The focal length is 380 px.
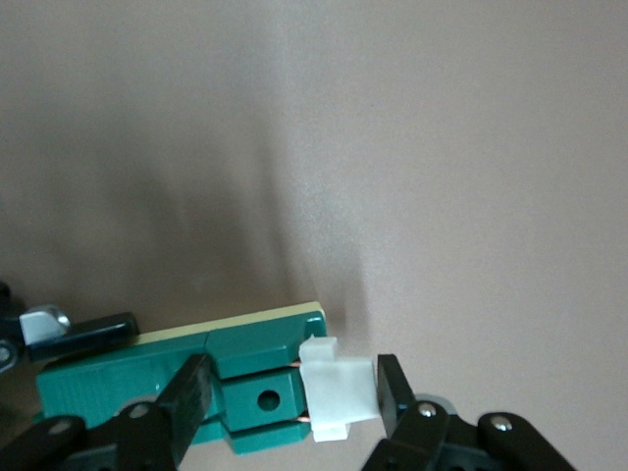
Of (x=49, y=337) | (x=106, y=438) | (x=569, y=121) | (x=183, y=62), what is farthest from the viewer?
(x=569, y=121)

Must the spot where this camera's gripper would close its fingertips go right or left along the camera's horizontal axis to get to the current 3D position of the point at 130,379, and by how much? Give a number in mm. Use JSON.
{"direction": "left", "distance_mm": 65}

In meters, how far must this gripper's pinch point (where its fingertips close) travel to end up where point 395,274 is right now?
0.074

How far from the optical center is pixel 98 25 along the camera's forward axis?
6.58 inches

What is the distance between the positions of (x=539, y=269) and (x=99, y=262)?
22.8 cm

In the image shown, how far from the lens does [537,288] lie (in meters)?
0.212

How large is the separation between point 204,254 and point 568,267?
0.654 ft

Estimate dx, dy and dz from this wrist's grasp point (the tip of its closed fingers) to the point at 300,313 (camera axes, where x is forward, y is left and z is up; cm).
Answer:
(1.4, -0.3, 2.4)

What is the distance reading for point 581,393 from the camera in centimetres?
22.3

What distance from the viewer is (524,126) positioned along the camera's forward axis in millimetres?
201

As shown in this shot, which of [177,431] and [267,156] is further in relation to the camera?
[267,156]

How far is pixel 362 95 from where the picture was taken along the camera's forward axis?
187 mm

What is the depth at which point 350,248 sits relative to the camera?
193 mm

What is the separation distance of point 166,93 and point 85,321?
0.113 metres

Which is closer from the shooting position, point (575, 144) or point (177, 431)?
point (177, 431)

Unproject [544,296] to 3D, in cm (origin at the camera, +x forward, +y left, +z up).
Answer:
(21.3, -12.8, -3.4)

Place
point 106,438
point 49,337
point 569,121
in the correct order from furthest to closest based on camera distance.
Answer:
point 569,121 → point 49,337 → point 106,438

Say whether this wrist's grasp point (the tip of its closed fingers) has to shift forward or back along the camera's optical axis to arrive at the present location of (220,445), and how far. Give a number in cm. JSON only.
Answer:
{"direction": "forward", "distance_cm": 3.0}

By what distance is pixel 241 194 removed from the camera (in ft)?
0.600

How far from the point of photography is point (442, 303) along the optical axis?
8.03 inches

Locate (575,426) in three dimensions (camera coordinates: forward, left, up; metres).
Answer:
(0.224, -0.154, -0.113)

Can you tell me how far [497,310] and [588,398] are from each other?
3.29 inches

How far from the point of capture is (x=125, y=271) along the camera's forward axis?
0.585 feet

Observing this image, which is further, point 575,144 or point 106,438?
point 575,144

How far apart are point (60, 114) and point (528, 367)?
27.3cm

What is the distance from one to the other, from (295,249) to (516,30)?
16.1cm

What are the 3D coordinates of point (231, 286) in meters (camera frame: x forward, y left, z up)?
(0.186, 0.042, -0.024)
